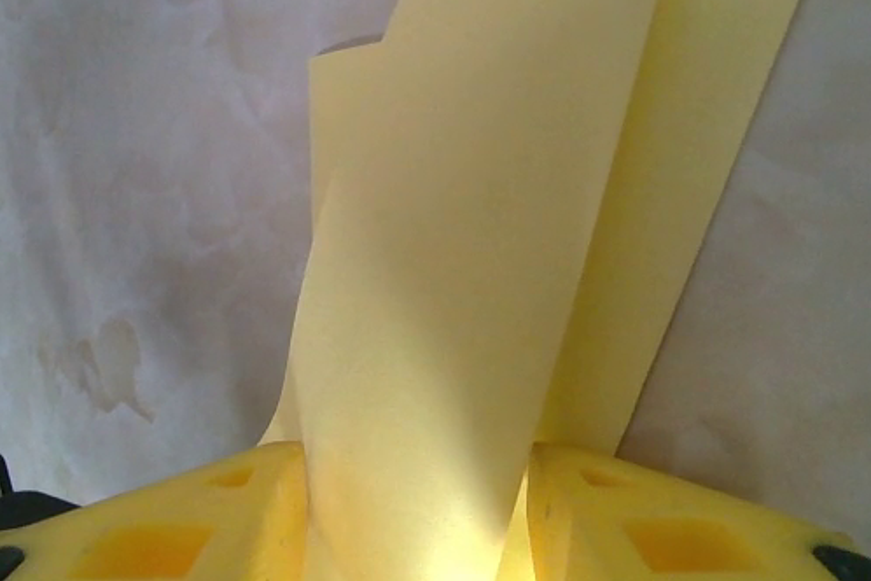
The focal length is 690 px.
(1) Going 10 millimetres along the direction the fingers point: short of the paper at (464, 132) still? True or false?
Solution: true
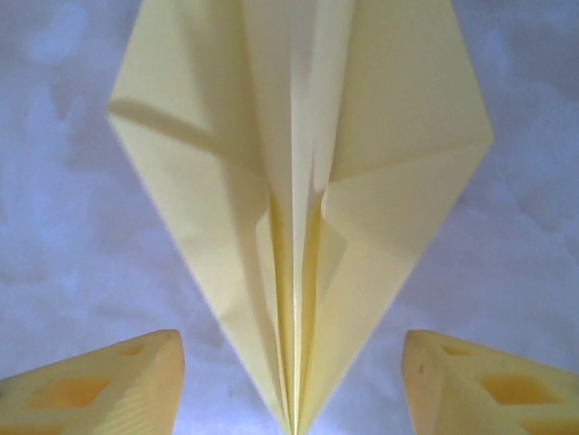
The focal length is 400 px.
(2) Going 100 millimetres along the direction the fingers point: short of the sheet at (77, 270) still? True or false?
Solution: false
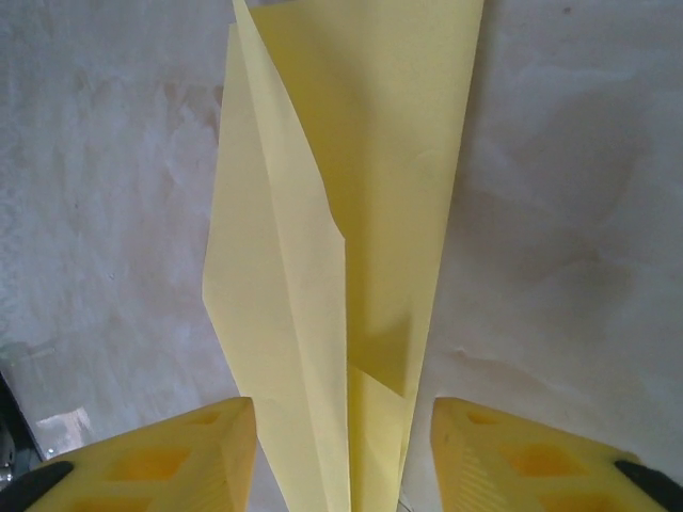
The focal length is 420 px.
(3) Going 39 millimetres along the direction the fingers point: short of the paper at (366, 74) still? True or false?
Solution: true
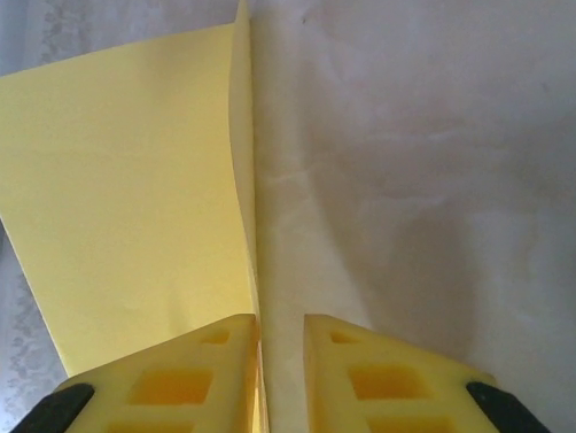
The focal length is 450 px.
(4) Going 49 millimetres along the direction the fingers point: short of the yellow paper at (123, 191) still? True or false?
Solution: true
